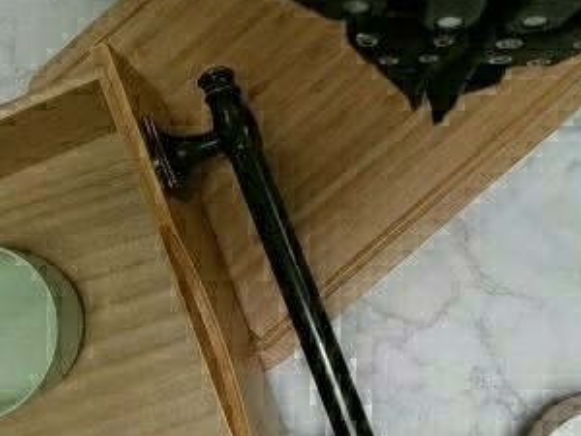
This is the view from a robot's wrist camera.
distance camera the spot at (225, 299) 39.4 cm
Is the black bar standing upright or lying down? The black bar is lying down.
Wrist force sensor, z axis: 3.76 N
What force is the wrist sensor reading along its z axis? 3.76 N
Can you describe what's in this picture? A long black bar with a flared mount lies across a wooden board next to a wooden tray holding a round green item, all on a white marble-patterned surface, with a black gripper at the top.
The long black bar handle at (279, 239) closer than the cutting board at (357, 161)? True or false? true
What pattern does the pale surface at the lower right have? Grey marble veining
